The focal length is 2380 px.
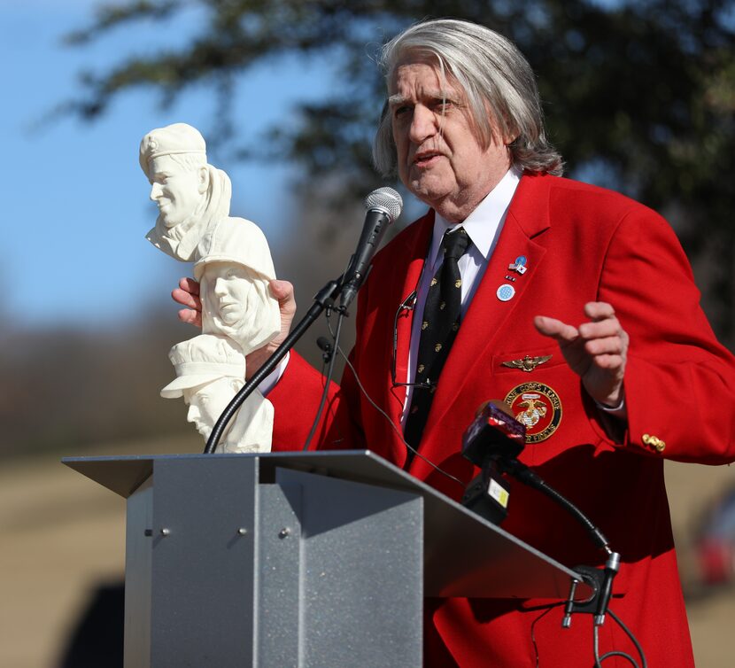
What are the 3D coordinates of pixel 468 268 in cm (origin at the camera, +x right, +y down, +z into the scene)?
(22, -14, 519)

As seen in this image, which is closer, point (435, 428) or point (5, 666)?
point (435, 428)

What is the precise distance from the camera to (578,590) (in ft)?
12.9

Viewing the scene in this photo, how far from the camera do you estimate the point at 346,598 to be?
348 centimetres

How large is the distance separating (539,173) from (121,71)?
607 cm

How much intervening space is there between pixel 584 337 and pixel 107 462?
2.68 feet

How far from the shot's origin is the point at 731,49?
1037 centimetres

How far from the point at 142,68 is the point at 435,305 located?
6295 mm

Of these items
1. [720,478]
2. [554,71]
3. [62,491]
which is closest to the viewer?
[554,71]

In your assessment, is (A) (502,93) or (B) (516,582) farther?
(A) (502,93)

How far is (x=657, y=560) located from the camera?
4562 millimetres

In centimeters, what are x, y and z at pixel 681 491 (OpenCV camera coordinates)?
(235, 118, 1781)

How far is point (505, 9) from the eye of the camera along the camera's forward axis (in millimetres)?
10906

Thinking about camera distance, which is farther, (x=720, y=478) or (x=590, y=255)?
(x=720, y=478)

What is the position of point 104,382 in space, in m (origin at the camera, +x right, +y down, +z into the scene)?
(-3.37, 0.62, 30.36)

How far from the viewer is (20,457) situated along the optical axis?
3139 cm

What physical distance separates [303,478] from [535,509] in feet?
3.34

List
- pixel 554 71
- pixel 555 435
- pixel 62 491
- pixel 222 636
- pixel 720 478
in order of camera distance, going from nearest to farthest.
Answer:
pixel 222 636 → pixel 555 435 → pixel 554 71 → pixel 720 478 → pixel 62 491

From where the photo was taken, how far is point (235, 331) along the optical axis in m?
4.91

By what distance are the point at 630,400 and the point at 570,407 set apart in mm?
587

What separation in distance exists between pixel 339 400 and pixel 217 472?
6.61 feet

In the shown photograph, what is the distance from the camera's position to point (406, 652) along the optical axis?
3408 mm

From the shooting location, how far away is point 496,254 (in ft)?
16.1
